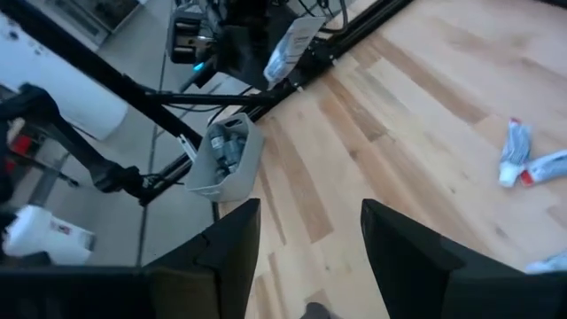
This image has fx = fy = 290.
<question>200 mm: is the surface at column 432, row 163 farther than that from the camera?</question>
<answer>Yes.</answer>
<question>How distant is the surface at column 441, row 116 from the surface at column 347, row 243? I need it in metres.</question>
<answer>Around 0.26 m.</answer>
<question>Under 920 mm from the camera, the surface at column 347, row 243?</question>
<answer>Yes.</answer>
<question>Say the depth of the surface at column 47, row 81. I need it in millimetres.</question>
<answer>Around 3819 mm.</answer>
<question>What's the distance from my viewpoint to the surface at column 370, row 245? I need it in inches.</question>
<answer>Around 4 in.</answer>
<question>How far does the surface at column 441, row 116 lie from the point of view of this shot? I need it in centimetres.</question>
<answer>Around 48 cm.</answer>
